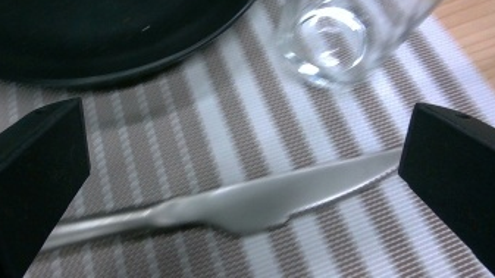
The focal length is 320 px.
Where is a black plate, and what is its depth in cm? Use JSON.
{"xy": [58, 5], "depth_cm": 18.1}
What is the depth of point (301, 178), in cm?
14.3
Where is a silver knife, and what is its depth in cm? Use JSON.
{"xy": [247, 208], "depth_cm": 13.7}
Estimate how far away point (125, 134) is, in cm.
15.6
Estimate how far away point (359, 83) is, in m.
0.169
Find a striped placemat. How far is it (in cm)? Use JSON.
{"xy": [222, 124], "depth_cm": 15.9}
